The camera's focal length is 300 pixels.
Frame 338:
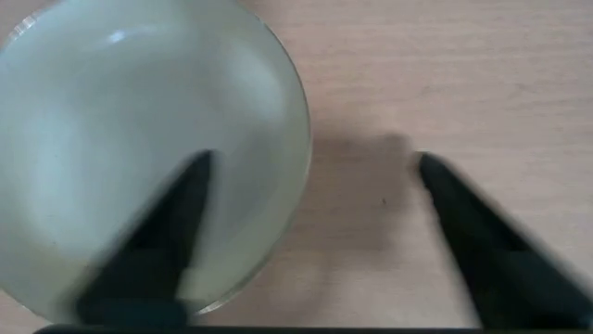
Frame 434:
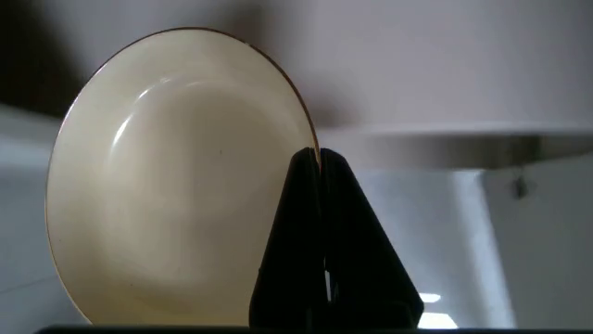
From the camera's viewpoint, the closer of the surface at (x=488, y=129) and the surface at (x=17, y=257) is the surface at (x=488, y=129).
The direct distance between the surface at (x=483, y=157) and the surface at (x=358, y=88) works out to 0.330 m.
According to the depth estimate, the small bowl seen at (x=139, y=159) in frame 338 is 0.148 m from the camera.
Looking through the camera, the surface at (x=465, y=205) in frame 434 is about 0.580 m away.
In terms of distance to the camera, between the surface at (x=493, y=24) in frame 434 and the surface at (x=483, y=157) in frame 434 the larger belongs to the surface at (x=483, y=157) in frame 434.
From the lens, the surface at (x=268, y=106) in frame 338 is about 0.140 m away.
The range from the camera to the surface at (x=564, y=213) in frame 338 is 0.134 m.
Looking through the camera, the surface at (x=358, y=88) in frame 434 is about 0.236 m away.
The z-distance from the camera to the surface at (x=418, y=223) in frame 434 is 0.594 m.
